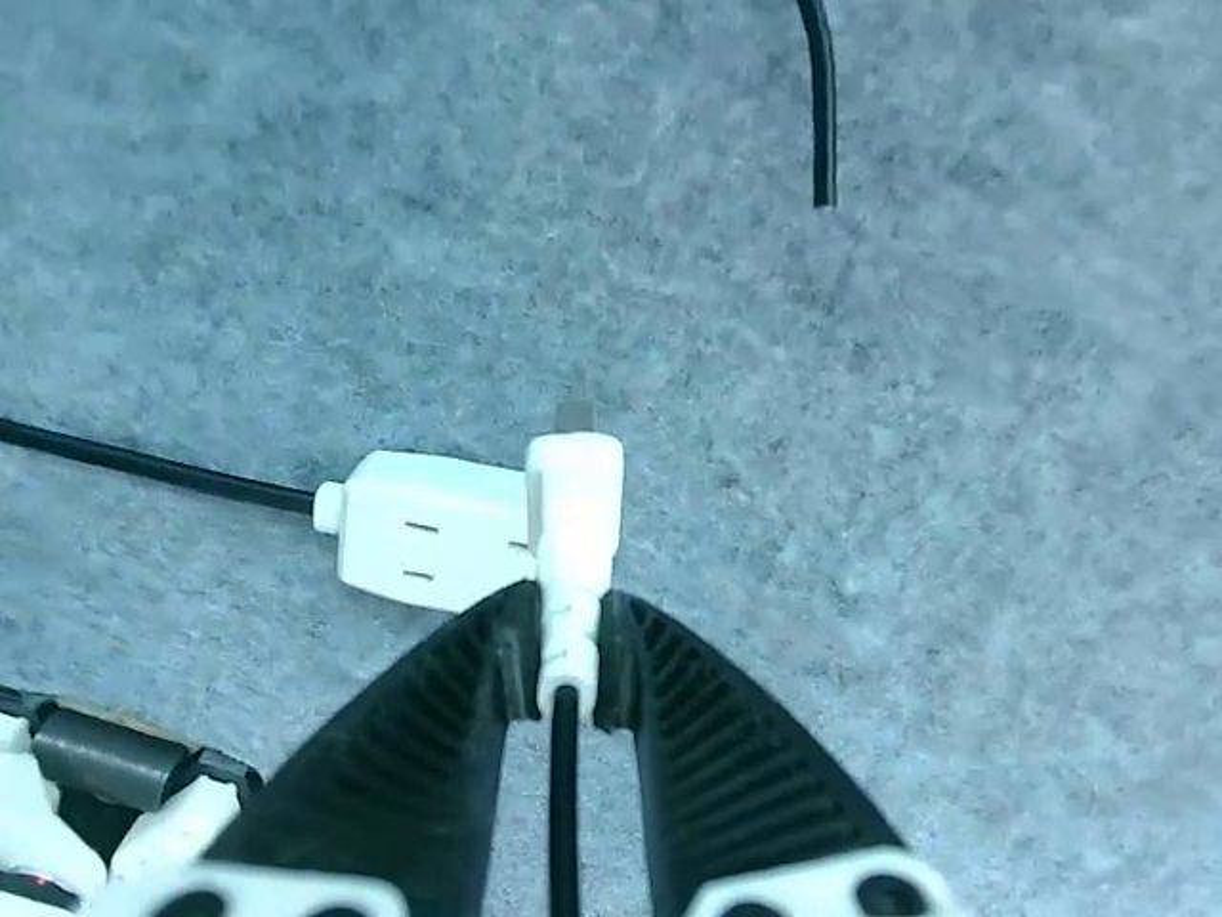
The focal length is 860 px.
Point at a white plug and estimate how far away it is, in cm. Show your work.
Position in the image: (430, 526)
Endpoints: (410, 605), (438, 456)
Size in pixels = √((438 − 410)² + (605 − 456)²) = 152 px
True size ≈ 3.3 cm
Depth = focal length × true size ÷ size in pixels = 860 × 3.3 ÷ 152 = 18.7 cm
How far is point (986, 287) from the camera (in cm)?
17.9
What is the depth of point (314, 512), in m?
0.197
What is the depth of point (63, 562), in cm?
20.7
